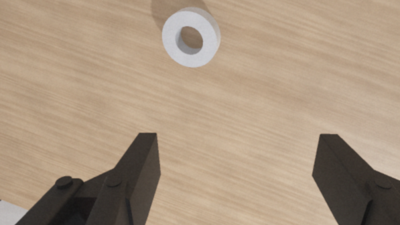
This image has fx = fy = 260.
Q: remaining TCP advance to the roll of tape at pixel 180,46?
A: 19.6 centimetres along the approach axis.
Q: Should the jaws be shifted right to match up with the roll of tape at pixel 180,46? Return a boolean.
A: false
